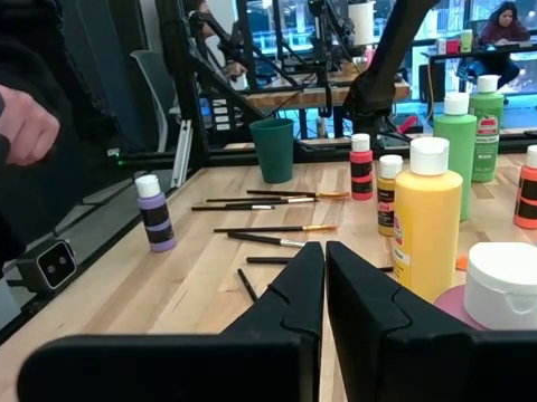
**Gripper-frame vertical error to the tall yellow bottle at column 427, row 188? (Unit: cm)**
3 cm down.

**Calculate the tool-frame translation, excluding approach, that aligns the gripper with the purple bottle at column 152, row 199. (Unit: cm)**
19 cm left; 10 cm down.

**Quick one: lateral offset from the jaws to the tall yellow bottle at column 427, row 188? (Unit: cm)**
8 cm right.

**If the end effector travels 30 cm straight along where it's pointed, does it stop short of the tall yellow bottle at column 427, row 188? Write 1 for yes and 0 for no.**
0

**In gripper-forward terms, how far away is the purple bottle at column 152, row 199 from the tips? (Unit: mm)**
332 mm.

